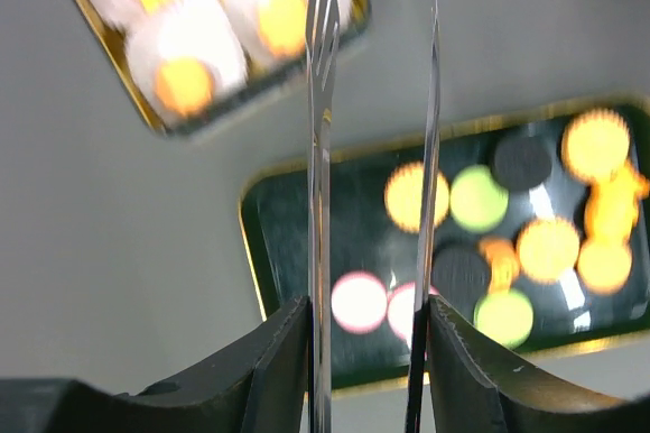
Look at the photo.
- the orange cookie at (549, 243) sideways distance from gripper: 13.9 centimeters right
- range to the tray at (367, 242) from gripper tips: 20.0 centimeters
